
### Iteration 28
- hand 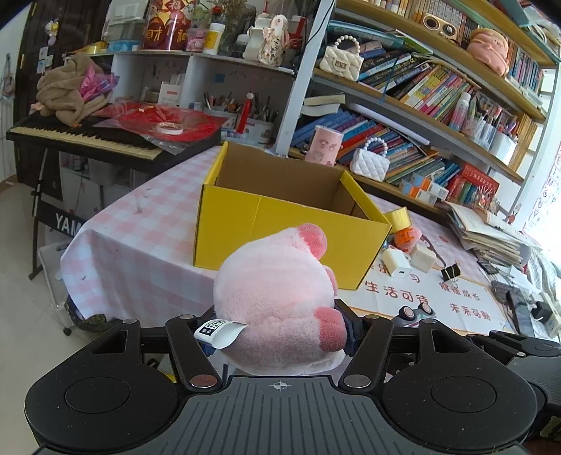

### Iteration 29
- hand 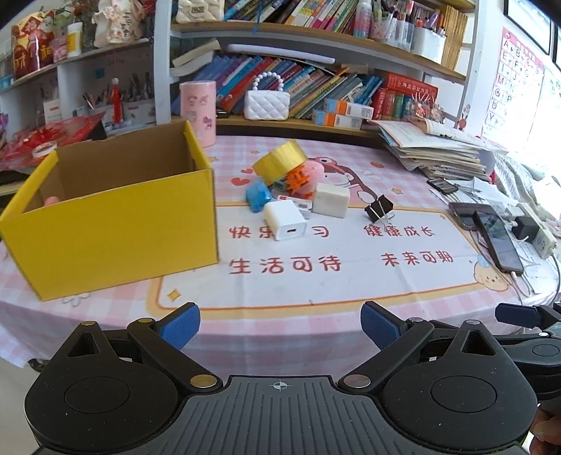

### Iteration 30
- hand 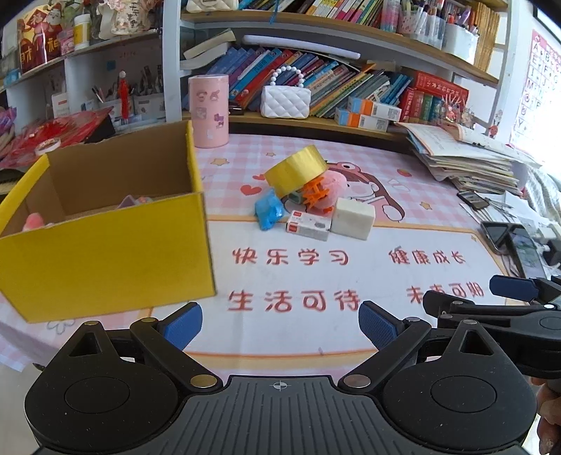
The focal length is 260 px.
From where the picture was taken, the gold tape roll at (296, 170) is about 33.5 cm away.
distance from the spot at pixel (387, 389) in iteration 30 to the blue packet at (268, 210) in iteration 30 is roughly 28.7 cm
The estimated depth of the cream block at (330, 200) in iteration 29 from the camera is 38.4 cm.
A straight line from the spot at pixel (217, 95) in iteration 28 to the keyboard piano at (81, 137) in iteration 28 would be 60.5 cm long.
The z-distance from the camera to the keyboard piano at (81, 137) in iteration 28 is 58.1 cm.
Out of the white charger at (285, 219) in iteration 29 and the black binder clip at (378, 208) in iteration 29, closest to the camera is the white charger.
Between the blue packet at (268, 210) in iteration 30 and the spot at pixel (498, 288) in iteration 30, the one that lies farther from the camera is the blue packet at (268, 210) in iteration 30.
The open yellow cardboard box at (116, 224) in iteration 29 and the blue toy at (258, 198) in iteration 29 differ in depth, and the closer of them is the open yellow cardboard box.
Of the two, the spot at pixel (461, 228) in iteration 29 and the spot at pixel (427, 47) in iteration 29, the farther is the spot at pixel (427, 47) in iteration 29.
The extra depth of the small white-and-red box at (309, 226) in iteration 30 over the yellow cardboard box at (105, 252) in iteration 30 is 15.6 cm.
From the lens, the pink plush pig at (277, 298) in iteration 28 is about 10.6 cm away.
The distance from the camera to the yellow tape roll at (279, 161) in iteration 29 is 39.0 cm.
